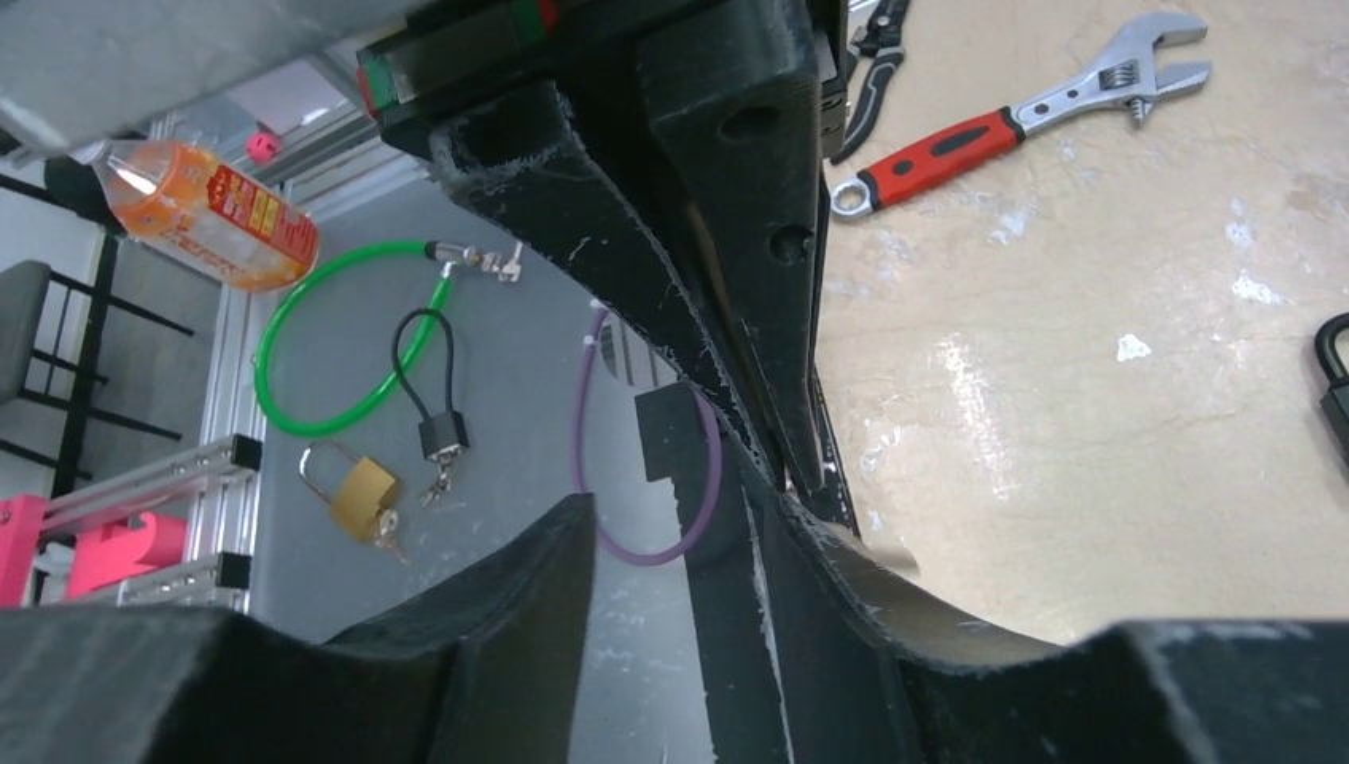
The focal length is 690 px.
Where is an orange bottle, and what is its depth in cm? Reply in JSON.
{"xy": [199, 199], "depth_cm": 58.0}
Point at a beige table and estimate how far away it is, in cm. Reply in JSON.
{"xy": [1082, 350], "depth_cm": 40.8}
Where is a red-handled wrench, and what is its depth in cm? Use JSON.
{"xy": [1003, 128], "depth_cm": 46.0}
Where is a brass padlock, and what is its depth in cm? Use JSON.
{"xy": [363, 491], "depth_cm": 55.2}
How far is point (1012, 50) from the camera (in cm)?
49.5
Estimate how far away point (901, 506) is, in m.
0.417
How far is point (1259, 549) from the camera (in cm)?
34.5
